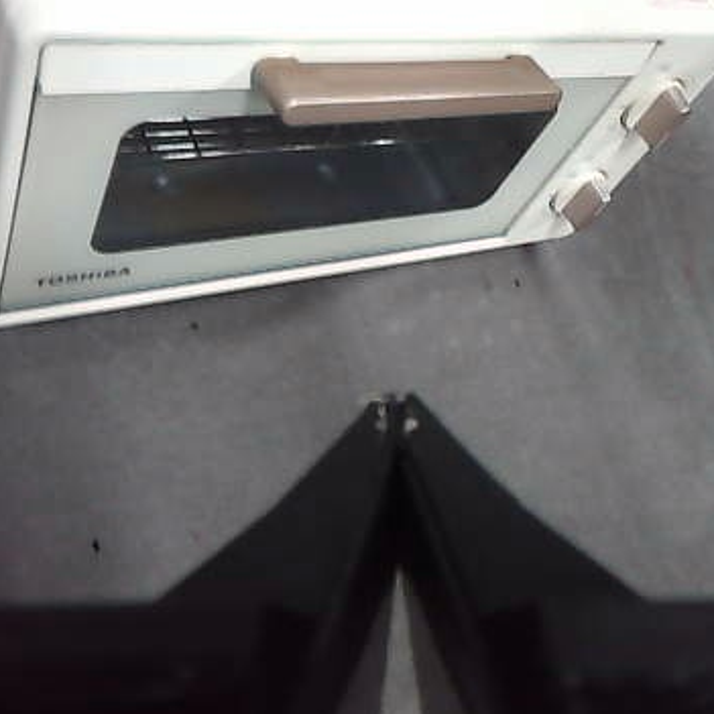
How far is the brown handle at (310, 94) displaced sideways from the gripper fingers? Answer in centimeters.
3 cm to the left
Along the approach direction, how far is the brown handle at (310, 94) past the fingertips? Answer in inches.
approximately 9 in
